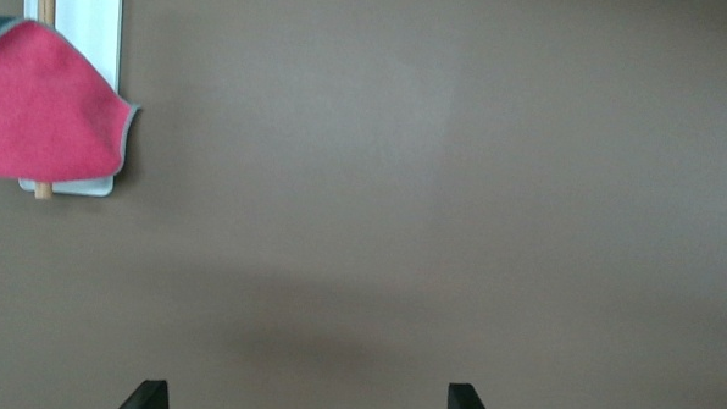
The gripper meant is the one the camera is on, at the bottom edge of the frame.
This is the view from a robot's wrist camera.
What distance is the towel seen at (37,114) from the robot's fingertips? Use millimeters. 419 mm
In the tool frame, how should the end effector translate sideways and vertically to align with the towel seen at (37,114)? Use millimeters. left by 275 mm, then up by 128 mm
